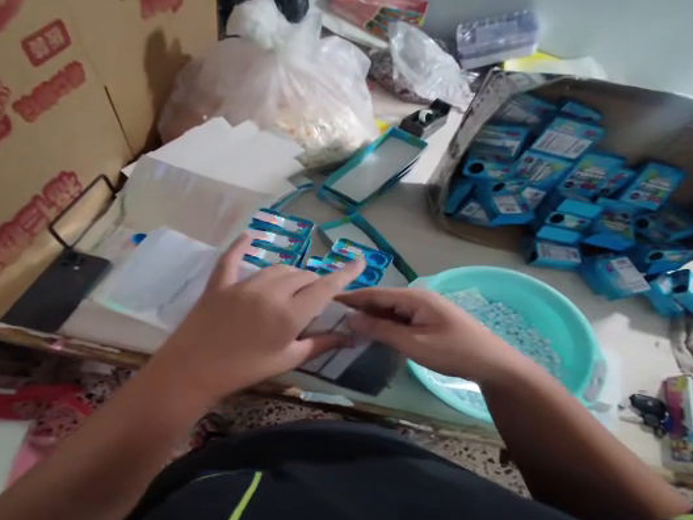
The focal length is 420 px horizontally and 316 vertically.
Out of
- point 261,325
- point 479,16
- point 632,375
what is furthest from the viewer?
point 479,16

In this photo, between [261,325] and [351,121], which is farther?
[351,121]

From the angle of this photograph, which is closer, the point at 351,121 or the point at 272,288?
the point at 272,288

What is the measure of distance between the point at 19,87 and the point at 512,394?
25.06 inches

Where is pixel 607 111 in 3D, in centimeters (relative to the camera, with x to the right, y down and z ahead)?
(44.4, -33.3, 75.5)

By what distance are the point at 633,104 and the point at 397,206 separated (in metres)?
0.447

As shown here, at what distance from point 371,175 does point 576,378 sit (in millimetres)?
567

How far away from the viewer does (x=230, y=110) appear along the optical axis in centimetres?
75.1

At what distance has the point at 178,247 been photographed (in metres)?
0.303

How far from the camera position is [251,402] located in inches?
49.96

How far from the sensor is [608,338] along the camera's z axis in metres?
0.816

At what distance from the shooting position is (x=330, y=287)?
285 mm

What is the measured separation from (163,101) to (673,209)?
3.290 feet

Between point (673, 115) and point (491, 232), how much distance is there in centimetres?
38.2

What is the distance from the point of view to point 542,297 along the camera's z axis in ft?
2.257

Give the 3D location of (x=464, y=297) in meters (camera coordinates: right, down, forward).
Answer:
(0.205, 0.090, 0.740)

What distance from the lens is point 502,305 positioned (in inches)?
29.10

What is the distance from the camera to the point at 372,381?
365 mm

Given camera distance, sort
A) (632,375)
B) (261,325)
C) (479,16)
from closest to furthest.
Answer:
(261,325) < (632,375) < (479,16)

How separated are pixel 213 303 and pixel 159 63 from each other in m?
0.665

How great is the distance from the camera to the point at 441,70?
963 mm

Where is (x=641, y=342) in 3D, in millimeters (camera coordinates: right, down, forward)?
(563, 212, 815)
